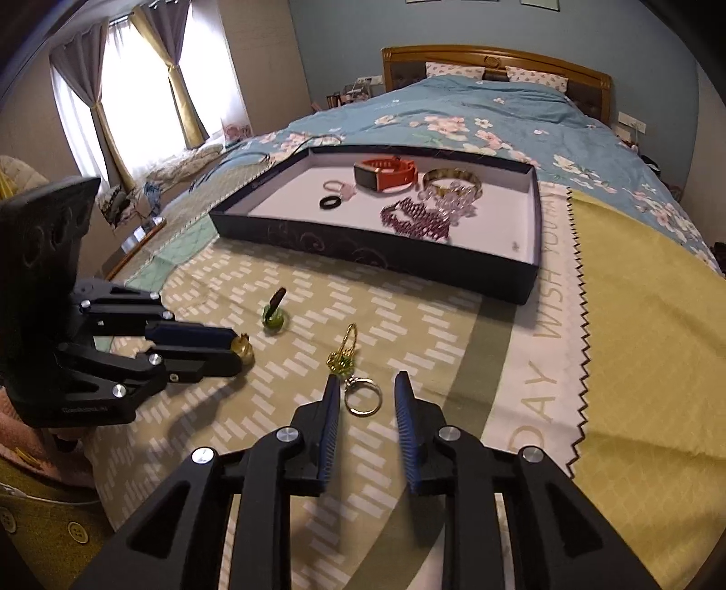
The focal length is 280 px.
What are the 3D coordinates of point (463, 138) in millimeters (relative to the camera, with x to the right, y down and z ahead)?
(233, -415, 532)

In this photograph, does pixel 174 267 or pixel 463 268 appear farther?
pixel 174 267

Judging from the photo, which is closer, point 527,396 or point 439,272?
point 527,396

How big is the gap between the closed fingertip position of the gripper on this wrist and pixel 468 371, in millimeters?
52

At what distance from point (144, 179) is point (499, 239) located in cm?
249.9

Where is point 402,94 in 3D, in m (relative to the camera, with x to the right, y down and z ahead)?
(0.225, -1.301, 1.264)

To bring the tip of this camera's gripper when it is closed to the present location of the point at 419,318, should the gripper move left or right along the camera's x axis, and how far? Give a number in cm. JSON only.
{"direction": "right", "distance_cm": 3.0}

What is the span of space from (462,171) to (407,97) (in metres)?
1.44

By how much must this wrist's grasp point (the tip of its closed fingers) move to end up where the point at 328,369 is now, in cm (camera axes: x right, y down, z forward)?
(-2.0, -0.7, 1.7)

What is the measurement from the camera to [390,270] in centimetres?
18.8

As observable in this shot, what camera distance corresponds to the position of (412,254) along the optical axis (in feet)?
0.55

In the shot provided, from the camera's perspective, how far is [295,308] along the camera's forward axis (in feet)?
0.59

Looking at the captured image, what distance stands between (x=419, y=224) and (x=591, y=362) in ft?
0.53

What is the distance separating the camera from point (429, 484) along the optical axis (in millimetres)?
65

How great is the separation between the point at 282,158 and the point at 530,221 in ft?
2.60

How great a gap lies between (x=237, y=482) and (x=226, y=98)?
2.85 meters

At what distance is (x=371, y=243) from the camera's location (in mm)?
176

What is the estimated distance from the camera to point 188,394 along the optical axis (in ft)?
0.48

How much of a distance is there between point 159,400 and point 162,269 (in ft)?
0.58

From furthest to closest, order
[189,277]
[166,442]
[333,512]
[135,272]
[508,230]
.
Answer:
1. [135,272]
2. [189,277]
3. [508,230]
4. [166,442]
5. [333,512]

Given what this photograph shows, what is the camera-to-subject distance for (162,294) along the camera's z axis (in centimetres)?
21.7

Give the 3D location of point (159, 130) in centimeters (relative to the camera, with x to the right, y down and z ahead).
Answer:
(-175.3, -156.4, 148.9)

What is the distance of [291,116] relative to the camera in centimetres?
218.0

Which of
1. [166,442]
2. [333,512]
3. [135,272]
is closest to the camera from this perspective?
[333,512]

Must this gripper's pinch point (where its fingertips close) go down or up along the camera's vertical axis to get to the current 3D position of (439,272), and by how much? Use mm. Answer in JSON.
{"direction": "up", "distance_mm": 62}

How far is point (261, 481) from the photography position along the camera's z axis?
0.06 m

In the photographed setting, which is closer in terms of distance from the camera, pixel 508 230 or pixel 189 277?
pixel 508 230
